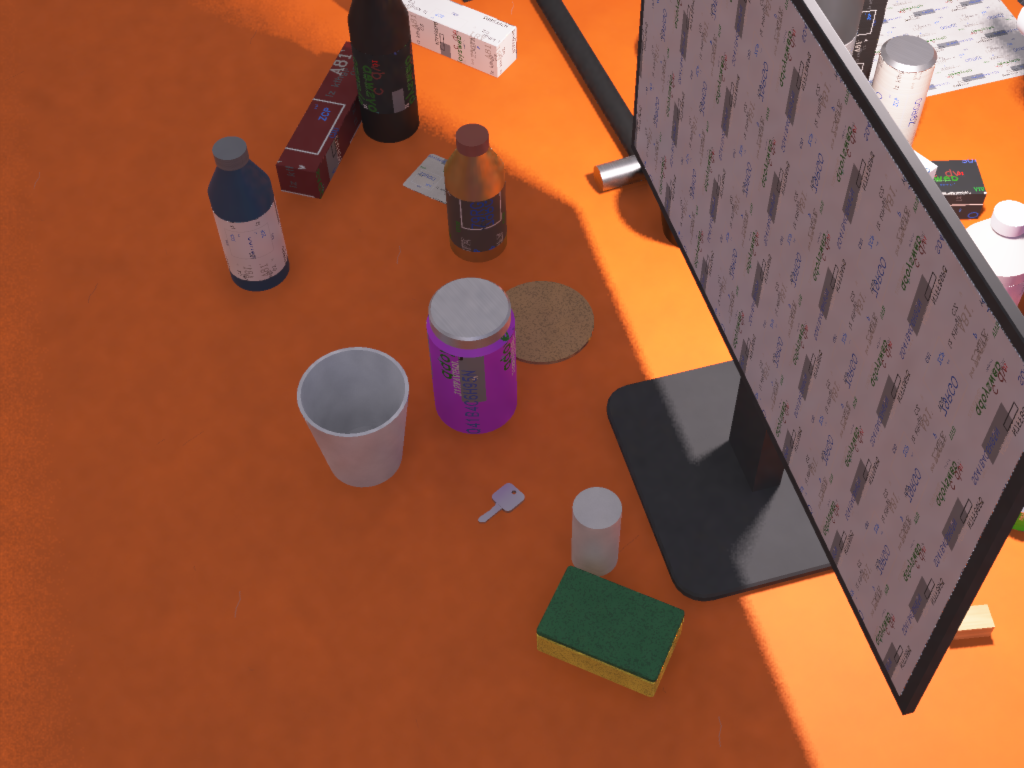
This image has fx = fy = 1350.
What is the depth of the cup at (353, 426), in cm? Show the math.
True size ≈ 11.7 cm
Edge pixels: (353, 347), (353, 485)
Size in pixels = 485 − 347 = 138 px
Depth = focal length × true size / size in pixels = 1350 × 11.7 / 138 = 114.5 cm
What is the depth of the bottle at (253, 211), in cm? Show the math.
True size ≈ 5.5 cm
Edge pixels: (216, 220), (276, 206)
Size in pixels = √((276 − 216)² + (220 − 206)²) = 62 px
Depth = focal length × true size / size in pixels = 1350 × 5.5 / 62 = 119.8 cm
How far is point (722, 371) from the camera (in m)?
1.21
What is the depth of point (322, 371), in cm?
112.3
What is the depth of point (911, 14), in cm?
151.7
